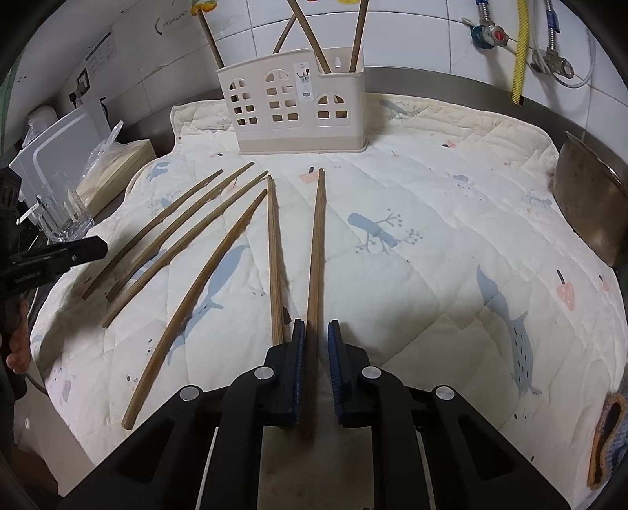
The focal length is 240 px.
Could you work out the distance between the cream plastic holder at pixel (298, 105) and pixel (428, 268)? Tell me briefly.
Just about 24.3 centimetres.

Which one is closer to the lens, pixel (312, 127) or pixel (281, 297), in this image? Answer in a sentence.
That's pixel (281, 297).

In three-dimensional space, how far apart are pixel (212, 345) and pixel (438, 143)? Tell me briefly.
Just about 37.1 centimetres.

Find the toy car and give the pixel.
I can't find the toy car in this picture.

